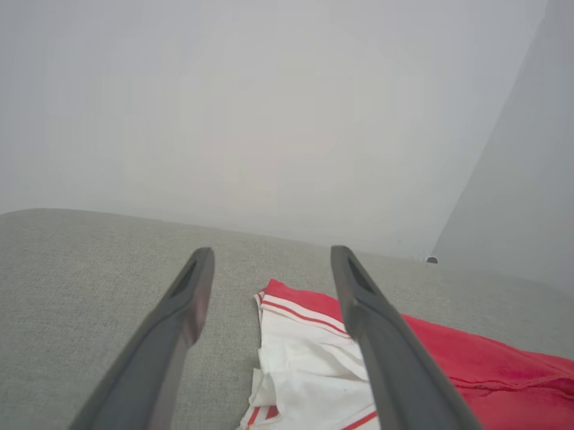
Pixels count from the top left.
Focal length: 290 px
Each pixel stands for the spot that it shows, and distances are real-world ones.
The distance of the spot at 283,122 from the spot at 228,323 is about 43 centimeters.
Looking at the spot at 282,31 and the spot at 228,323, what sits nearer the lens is the spot at 228,323.
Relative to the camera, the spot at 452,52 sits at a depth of 57 centimeters.
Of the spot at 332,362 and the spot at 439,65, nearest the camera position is the spot at 332,362.
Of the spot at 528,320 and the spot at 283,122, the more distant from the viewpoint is the spot at 283,122.
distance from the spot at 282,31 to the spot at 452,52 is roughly 34 centimeters
